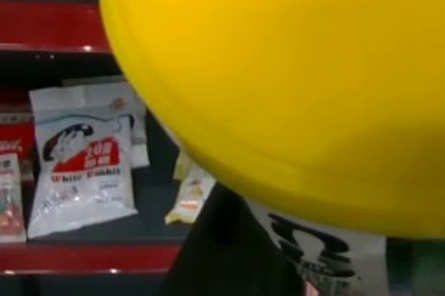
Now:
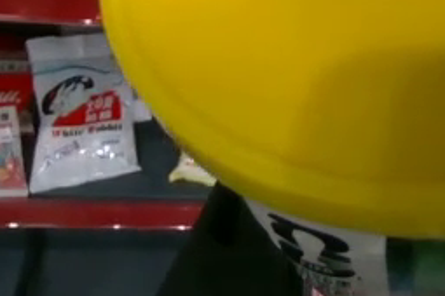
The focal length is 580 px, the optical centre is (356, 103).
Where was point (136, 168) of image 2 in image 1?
[133, 211]
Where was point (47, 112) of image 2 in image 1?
[48, 159]
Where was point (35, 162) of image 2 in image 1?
[34, 208]
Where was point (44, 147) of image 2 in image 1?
[43, 193]
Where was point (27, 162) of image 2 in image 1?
[26, 209]
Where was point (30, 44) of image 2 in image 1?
[33, 95]
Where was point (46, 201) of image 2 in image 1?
[43, 246]
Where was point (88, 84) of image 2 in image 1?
[87, 131]
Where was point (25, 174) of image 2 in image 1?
[24, 220]
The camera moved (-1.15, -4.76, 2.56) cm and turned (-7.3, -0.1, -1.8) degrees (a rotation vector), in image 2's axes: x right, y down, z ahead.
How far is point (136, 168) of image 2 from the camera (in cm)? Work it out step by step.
Same point in image 1: (133, 211)
Lens distortion: small
Corrected for the turn = (133, 211) rotated by (7.3, 0.1, 1.8) degrees = (135, 129)
Disparity in y = 129 − 168 = -39 px
Pixels from centre = 129 − 103 = 26 px
Depth = (focal length × move down − pixels from centre × move ahead) / disparity = (580 × (-4.76) − 26 × 2.56) / (-39) = (-2760.8 − 66.56) / (-39) = -2827.36 / (-39) = 72.5 cm
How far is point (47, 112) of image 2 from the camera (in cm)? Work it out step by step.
Same point in image 1: (48, 159)
Lens distortion: small
Corrected for the turn = (48, 159) rotated by (7.3, 0.1, 1.8) degrees = (50, 75)
Disparity in y = 75 − 112 = -37 px
Pixels from centre = 75 − 103 = -28 px
Depth = (focal length × move down − pixels from centre × move ahead) / disparity = (580 × (-4.76) − (-28) × 2.56) / (-37) = (-2760.8 − (-71.68)) / (-37) = -2689.12 / (-37) = 72.7 cm
